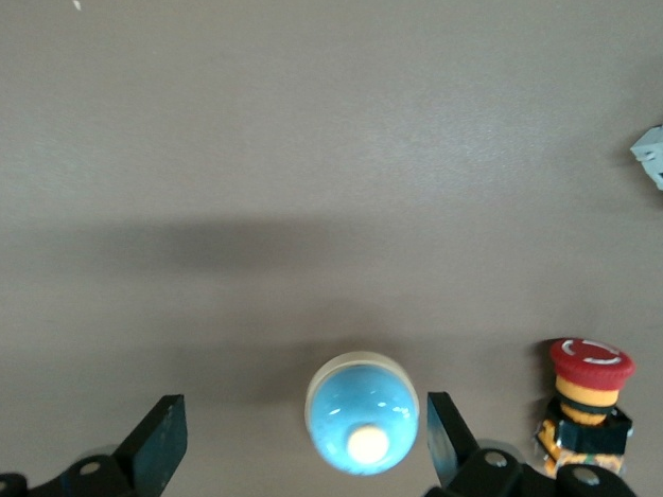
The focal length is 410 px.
The spot at pixel (68, 379) has a depth from the camera of 9.5 inches.
The z-distance from the camera to the red-capped push button near (588, 405) is 8.2 inches.
The estimated depth of the spot at pixel (168, 359) from the camera is 9.4 inches.
